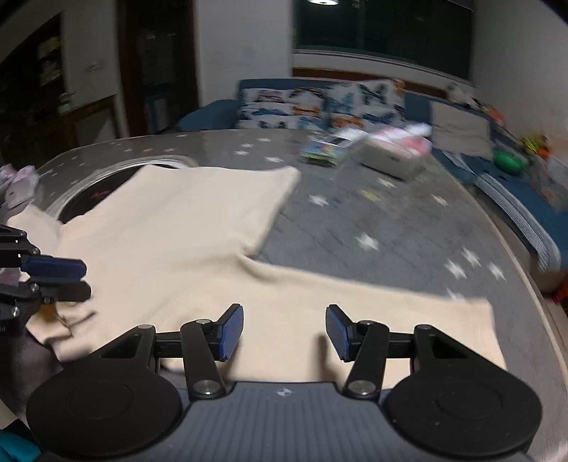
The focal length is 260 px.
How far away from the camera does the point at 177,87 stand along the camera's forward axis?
3.143 m

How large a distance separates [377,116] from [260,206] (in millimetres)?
1814

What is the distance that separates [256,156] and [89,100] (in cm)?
279.9

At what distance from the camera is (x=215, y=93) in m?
1.940

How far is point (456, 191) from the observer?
1.219 ft

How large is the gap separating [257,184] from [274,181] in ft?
0.075

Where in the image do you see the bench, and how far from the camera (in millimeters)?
(391, 231), 280 millimeters

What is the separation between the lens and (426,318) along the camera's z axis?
7.12 inches

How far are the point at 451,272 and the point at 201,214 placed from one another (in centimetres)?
28.3

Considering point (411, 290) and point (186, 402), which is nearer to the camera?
point (186, 402)

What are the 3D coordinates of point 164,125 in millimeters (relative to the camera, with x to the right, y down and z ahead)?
(-1664, -1682, 3154)

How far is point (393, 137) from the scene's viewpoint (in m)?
0.377

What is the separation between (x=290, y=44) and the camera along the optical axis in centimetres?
166.0

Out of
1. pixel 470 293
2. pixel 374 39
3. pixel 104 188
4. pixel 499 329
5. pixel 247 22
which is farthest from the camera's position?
pixel 374 39

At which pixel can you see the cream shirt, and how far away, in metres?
[185, 227], 0.276 metres

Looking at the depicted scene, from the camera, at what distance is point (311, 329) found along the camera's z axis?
182 millimetres

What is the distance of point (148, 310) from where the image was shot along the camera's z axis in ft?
0.630

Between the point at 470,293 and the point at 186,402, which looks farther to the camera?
the point at 470,293

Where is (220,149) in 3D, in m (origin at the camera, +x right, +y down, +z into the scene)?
(-0.126, -0.192, 0.494)
